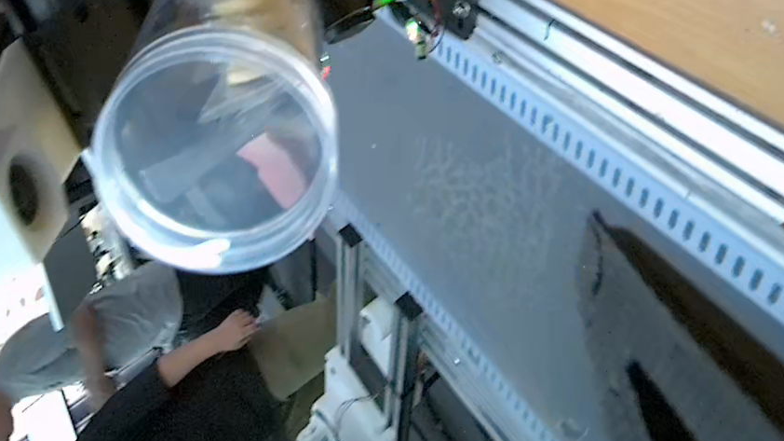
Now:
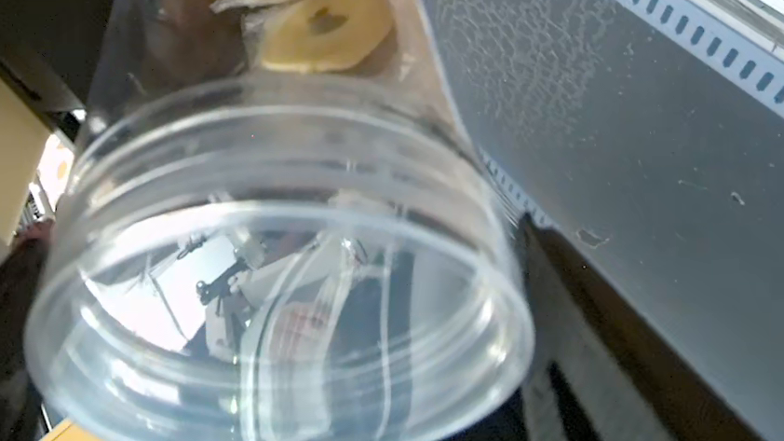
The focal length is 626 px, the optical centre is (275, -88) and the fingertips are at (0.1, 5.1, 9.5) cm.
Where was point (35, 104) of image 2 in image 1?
[75, 122]
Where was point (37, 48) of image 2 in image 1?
[86, 76]
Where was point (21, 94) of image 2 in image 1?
[68, 116]
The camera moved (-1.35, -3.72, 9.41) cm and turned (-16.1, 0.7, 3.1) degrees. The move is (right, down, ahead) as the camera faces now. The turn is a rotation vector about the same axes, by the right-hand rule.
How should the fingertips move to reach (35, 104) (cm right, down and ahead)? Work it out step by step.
Same point in image 1: (75, 122)
Lens distortion: small
Without the rotation = (75, 122) rotated by (16.1, -0.7, -3.1) degrees = (84, -51)
Disparity in y = -51 − 104 = -155 px
Pixels from centre = -51 − (-88) = 37 px
Depth = (focal length × move down − pixels from centre × move ahead) / disparity = (626 × (-3.72) − 37 × 9.41) / (-155) = (-2328.72 − 348.17) / (-155) = -2676.89 / (-155) = 17.3 cm
Right of the camera ≈ -6.6 cm
Down from the camera ≈ 5.0 cm
From the fingertips = (right, down, depth) − fingertips = (-6.6, 5.0, 17.3) − (0.1, 5.1, 9.5) = (-6.7, -0.1, 7.8) cm
Between the fingers? no
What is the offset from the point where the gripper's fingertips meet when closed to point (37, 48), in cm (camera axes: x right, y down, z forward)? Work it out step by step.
Same point in image 1: (86, 76)
Lens distortion: small
Without the rotation = (86, 76) rotated by (16.1, -0.7, -3.1) degrees = (88, -93)
Disparity in y = -93 − 48 = -141 px
Pixels from centre = -93 − (-88) = -5 px
Depth = (focal length × move down − pixels from centre × move ahead) / disparity = (626 × (-3.72) − (-5) × 9.41) / (-141) = (-2328.72 − (-47.05)) / (-141) = -2281.67 / (-141) = 16.2 cm
Right of the camera ≈ -6.2 cm
Down from the camera ≈ 3.3 cm
From the fingertips = (right, down, depth) − fingertips = (-6.2, 3.3, 16.2) − (0.1, 5.1, 9.5) = (-6.3, -1.8, 6.7) cm
Between the fingers? no
